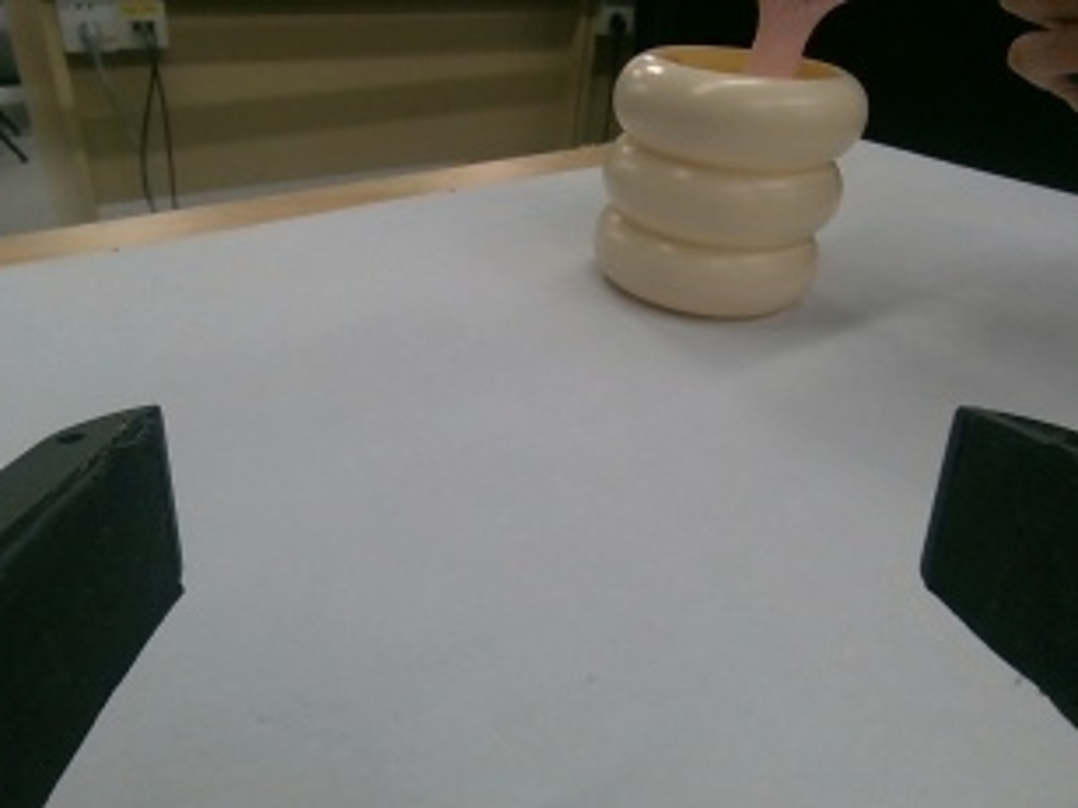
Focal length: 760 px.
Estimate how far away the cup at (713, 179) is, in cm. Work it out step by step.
True size ≈ 9.9 cm
Opposite edges: (603, 163), (838, 198)
Size in pixels = √((838 - 603)² + (198 - 163)²) = 238 px
Depth = focal length · true size / size in pixels = 760 · 9.9 / 238 = 31.6 cm
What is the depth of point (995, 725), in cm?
17.2
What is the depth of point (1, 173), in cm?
256.2
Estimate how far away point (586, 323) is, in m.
0.330
